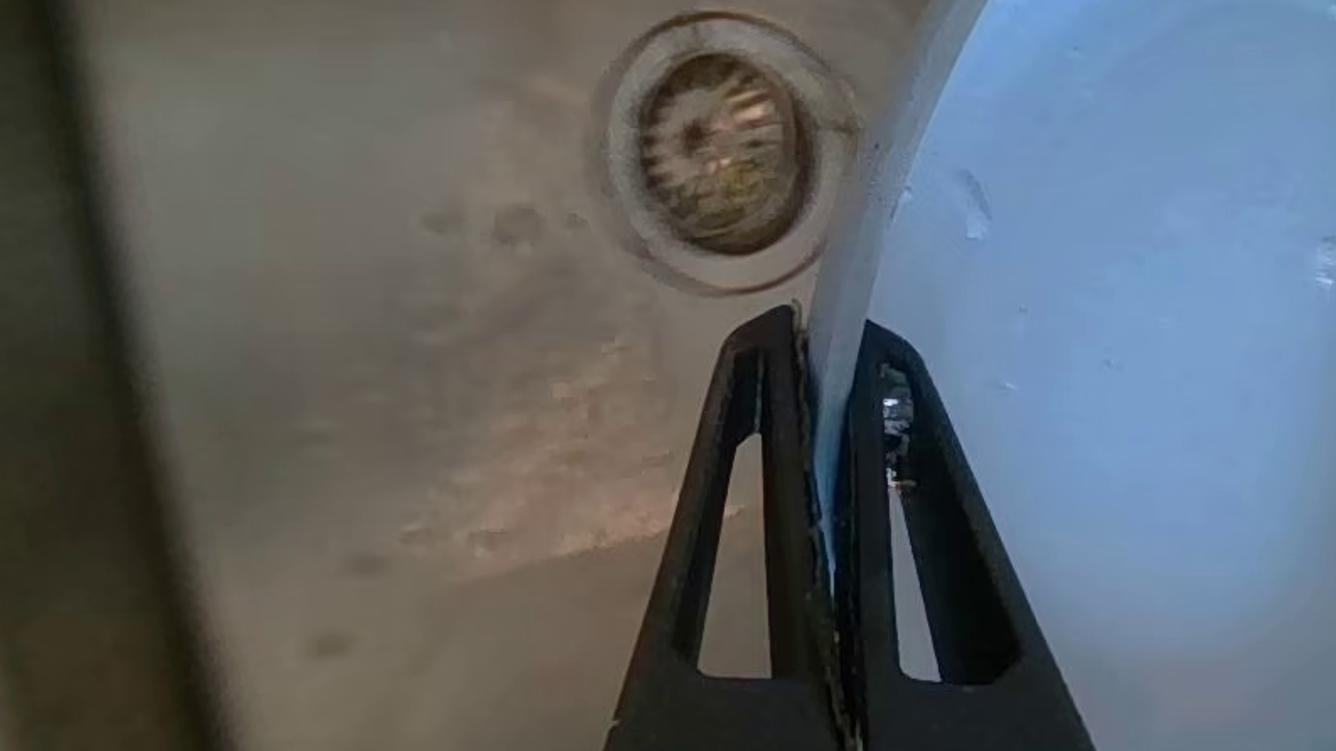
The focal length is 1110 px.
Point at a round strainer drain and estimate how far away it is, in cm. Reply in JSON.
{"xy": [730, 111], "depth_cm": 47.8}
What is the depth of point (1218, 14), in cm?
15.7
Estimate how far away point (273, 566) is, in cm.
40.7
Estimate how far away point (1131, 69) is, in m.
0.15
